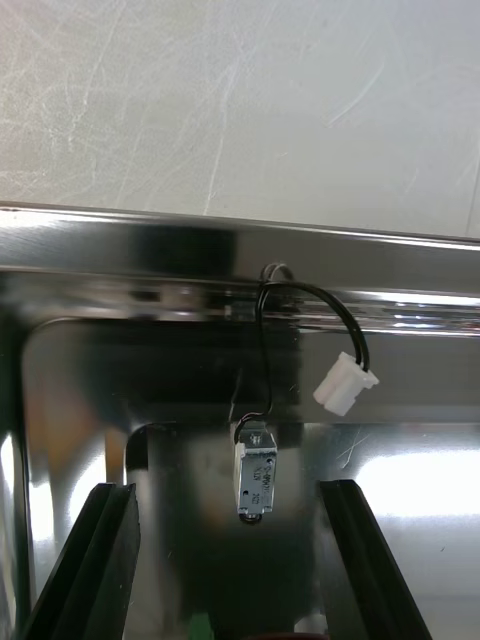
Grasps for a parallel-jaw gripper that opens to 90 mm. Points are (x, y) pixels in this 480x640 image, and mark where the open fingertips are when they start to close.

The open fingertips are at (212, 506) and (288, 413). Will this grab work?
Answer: Yes

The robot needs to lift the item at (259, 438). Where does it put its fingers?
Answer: [[195, 465], [302, 460]]

